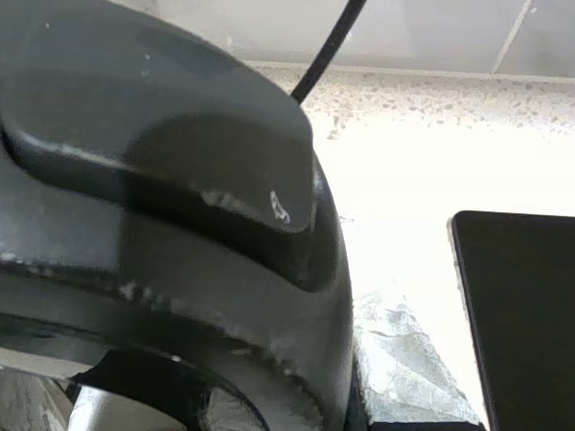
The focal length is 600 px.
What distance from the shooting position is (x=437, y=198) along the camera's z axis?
382 mm

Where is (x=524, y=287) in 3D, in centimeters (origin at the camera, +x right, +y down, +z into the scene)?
(12.9, 4.0, 34.7)

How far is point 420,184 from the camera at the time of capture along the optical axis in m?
0.384

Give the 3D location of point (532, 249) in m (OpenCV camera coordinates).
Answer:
(0.137, 0.020, 0.360)

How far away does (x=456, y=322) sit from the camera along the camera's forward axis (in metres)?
0.342

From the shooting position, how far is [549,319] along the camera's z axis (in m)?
0.337

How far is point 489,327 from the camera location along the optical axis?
33.2 centimetres

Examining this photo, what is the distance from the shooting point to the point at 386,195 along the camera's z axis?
0.381 m

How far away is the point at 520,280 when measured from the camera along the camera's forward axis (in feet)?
1.146

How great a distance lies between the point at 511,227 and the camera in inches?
14.43

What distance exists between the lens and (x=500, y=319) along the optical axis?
335 millimetres

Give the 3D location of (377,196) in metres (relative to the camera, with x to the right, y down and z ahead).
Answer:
(0.054, -0.011, 0.381)
